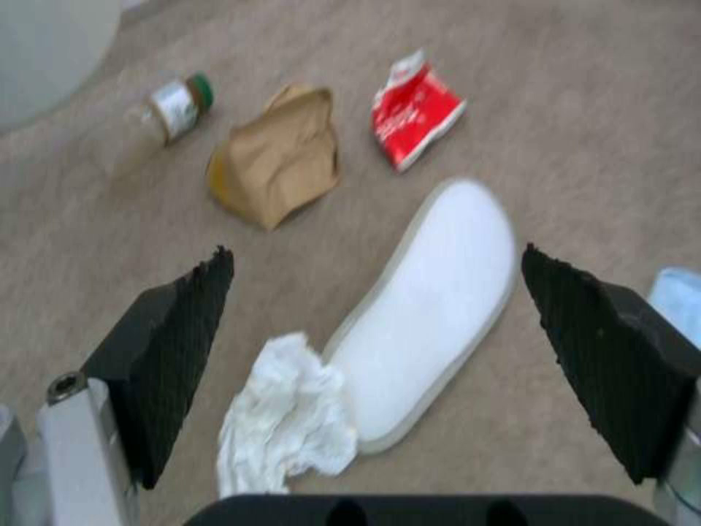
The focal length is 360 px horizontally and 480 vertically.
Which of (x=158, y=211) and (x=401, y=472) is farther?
(x=158, y=211)

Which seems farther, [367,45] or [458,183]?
[367,45]

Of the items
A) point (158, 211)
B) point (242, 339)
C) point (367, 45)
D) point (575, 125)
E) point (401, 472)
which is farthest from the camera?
point (367, 45)

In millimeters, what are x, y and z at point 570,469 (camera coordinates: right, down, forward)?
(172, 122, 277)

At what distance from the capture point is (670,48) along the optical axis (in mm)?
641

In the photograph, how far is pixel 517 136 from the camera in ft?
1.67

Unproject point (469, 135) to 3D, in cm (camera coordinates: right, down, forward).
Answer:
(16.9, -13.8, 51.3)

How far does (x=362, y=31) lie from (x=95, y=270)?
0.56 metres

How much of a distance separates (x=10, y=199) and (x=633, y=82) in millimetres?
919

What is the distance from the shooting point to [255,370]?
0.914ft

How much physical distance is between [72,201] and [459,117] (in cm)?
53.6

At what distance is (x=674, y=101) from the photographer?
552mm

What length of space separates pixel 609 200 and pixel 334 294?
35.4cm

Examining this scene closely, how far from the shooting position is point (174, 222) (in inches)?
16.73

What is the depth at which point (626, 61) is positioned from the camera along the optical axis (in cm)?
62.1

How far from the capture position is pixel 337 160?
457 mm

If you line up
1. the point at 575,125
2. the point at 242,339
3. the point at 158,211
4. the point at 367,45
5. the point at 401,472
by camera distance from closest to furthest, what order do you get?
the point at 401,472, the point at 242,339, the point at 158,211, the point at 575,125, the point at 367,45

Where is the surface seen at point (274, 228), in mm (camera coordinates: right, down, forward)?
(-91, -30, 418)

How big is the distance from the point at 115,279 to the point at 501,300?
40.5 centimetres

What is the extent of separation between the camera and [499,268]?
1.167 feet

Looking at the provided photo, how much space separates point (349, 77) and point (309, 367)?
440mm

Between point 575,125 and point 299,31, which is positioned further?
point 299,31

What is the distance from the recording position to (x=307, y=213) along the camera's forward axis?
0.43 metres
